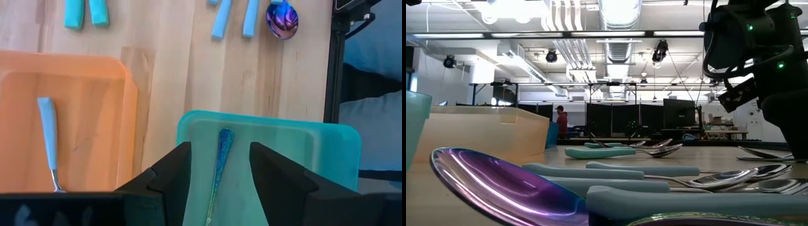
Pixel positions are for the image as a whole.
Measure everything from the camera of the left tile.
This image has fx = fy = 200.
tool tip to the blue-handled utensil at (x=218, y=164) along axis: 5.0 in
